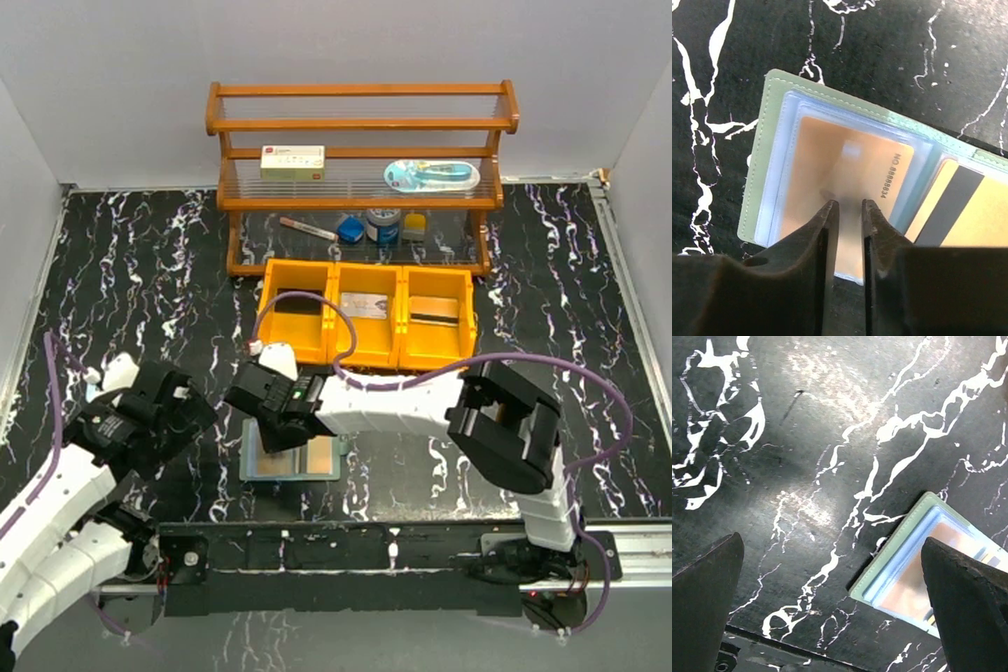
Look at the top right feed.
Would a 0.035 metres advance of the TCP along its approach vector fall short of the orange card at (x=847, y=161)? No.
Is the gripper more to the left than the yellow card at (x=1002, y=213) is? Yes.
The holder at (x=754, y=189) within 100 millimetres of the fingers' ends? Yes.
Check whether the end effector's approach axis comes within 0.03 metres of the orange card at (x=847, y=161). Yes.
